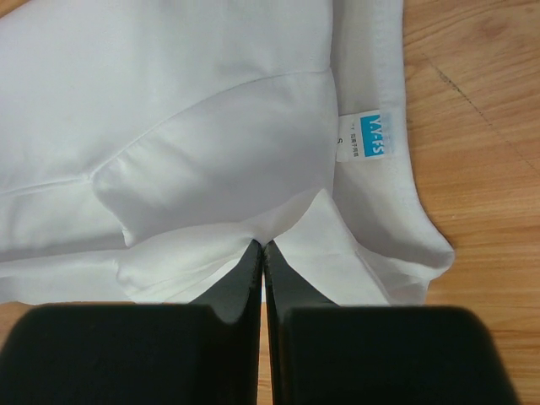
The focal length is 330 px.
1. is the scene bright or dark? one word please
bright
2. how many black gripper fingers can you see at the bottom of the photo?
two
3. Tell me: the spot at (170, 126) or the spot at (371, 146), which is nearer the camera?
The spot at (371, 146)
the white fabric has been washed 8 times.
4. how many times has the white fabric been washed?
8 times
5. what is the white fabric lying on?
a wooden surface
